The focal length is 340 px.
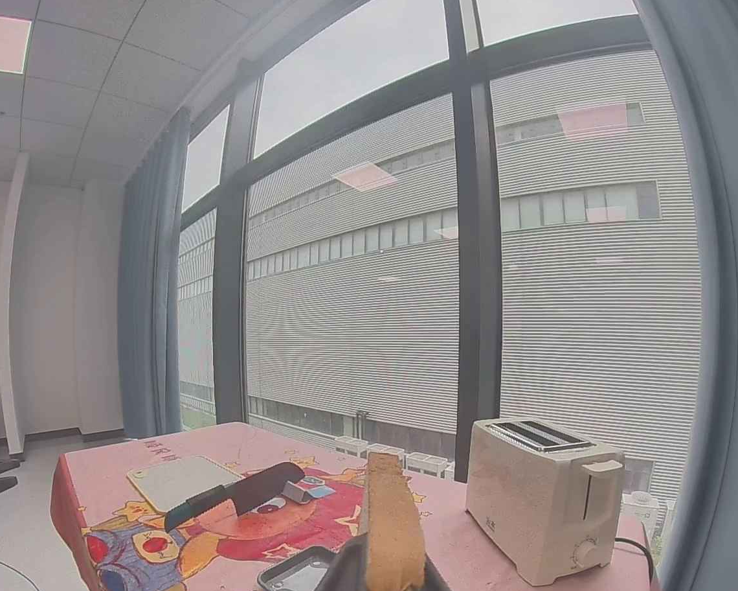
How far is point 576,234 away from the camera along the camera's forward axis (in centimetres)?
84.6

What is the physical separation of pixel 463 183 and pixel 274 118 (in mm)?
1491

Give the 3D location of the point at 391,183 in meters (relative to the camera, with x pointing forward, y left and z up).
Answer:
(1.318, -0.086, 0.439)

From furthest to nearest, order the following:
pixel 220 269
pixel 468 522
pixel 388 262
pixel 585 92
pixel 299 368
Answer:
1. pixel 220 269
2. pixel 299 368
3. pixel 388 262
4. pixel 585 92
5. pixel 468 522

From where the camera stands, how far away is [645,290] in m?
0.71

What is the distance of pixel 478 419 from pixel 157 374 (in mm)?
2140

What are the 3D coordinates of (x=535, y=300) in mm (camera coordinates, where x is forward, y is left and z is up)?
(898, -468, -1)

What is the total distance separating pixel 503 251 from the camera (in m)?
0.98

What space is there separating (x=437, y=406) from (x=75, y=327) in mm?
3657

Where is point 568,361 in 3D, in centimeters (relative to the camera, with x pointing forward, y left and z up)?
(81.4, -53.8, -16.1)

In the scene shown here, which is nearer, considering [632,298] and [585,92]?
[632,298]

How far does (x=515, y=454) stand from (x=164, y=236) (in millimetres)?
2534

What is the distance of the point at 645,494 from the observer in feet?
2.00

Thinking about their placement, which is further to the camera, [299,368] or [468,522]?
[299,368]

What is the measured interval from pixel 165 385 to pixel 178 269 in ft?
2.88

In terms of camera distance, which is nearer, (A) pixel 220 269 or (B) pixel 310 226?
(B) pixel 310 226

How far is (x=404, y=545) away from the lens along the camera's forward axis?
0.06 m

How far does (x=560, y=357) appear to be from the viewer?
0.83 meters

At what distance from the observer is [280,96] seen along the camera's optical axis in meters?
1.94

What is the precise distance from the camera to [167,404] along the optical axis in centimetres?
203.7

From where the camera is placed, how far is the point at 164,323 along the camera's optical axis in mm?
2122

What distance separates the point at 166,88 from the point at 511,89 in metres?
2.50

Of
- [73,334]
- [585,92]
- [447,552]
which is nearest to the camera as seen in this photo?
[447,552]
